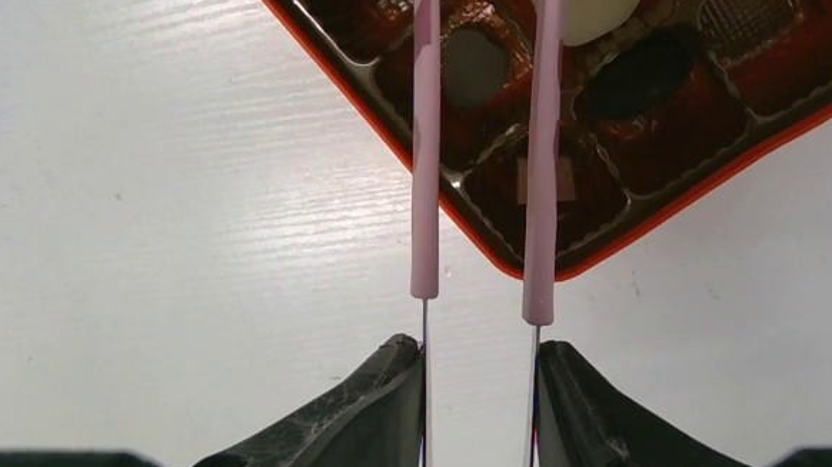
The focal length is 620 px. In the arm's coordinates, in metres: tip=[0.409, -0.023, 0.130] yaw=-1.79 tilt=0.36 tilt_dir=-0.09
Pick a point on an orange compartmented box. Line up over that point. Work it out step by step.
Orange compartmented box: at (791, 14)
Spot straight below the gripper: (490, 230)
Gap right in the image ≈ 0.102 m
Gap up in the image ≈ 0.063 m
Image right, in the arm's axes = (cos(yaw), sin(yaw)) = (cos(-1.79), sin(-1.79)) = (-0.217, -0.976)
Image up, in the arm's axes = (-sin(yaw), cos(yaw)) = (0.976, -0.217)
Move = gap right · image right + gap up · image up = 0.102 · (-0.217, -0.976) + 0.063 · (0.976, -0.217) = (0.039, -0.113) m
Target = tip + move = (0.409, -0.023) + (0.039, -0.113) = (0.448, -0.136) m
Distance to move = √(0.039² + (-0.113)²) = 0.120 m
Lined up to begin with (within 0.02 m)? 0.120 ≥ 0.02, so no
